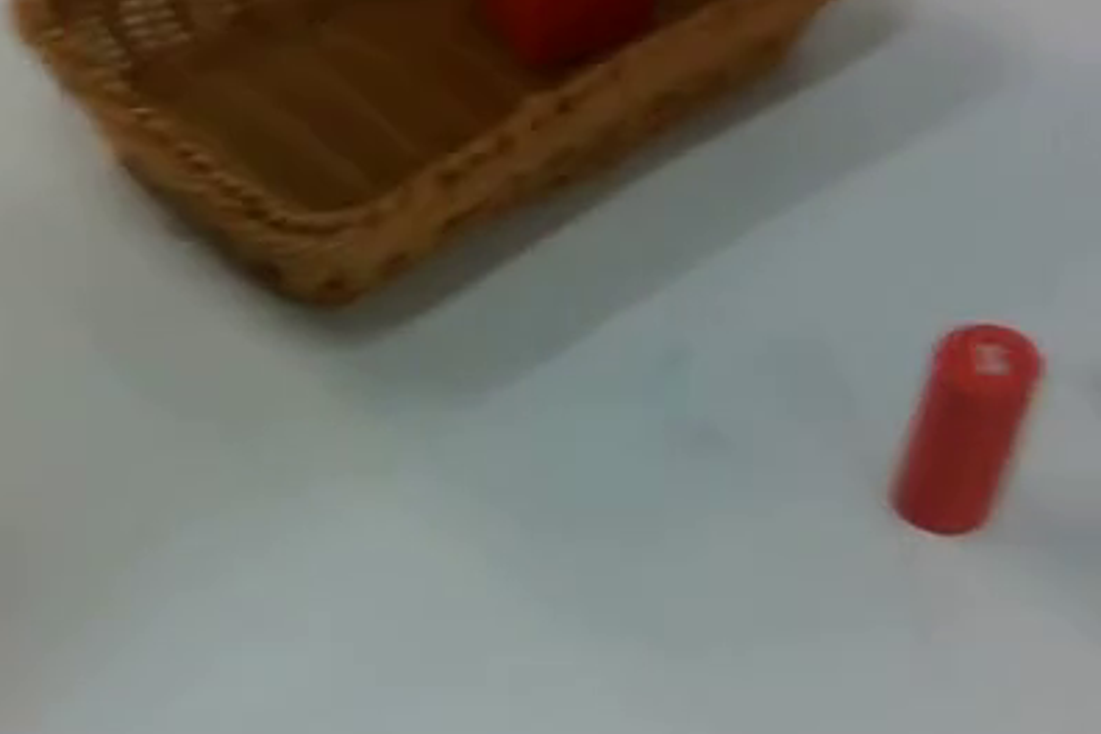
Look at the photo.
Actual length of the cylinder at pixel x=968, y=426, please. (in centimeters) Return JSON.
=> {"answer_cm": 6.6}
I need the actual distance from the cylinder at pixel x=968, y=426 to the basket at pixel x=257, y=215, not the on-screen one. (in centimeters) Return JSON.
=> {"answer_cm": 21.5}
